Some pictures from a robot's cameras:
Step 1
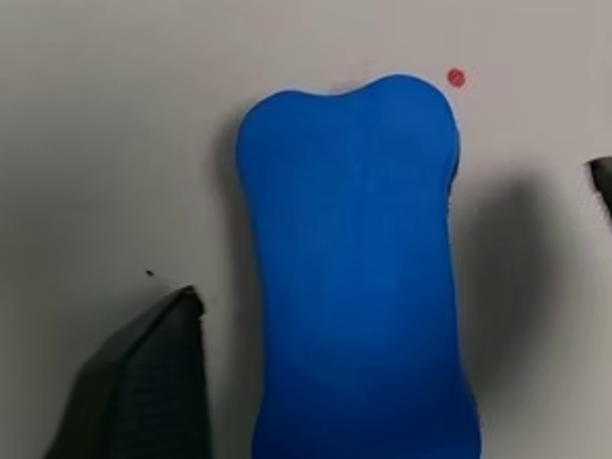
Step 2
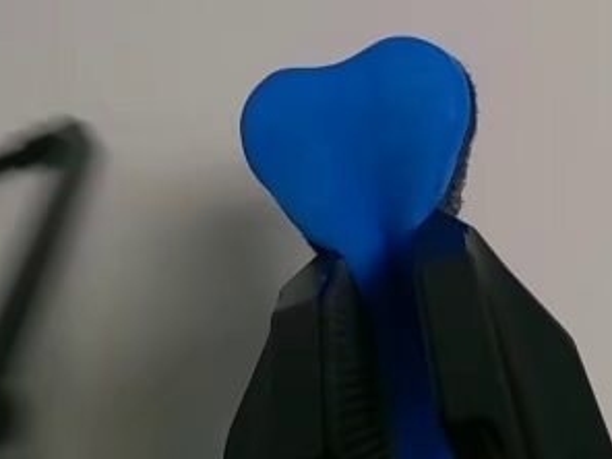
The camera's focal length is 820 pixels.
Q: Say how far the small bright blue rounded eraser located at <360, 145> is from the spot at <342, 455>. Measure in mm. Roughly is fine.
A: 55 mm
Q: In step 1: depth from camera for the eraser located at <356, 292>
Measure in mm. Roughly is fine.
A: 147 mm
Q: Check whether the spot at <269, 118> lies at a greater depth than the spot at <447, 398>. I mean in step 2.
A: yes
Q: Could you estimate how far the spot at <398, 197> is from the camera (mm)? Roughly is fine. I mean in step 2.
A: 128 mm
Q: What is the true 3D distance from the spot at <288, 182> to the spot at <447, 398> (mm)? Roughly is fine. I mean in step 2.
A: 55 mm
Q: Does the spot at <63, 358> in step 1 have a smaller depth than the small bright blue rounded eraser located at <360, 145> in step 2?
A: no
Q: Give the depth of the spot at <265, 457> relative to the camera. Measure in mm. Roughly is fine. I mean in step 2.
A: 92 mm
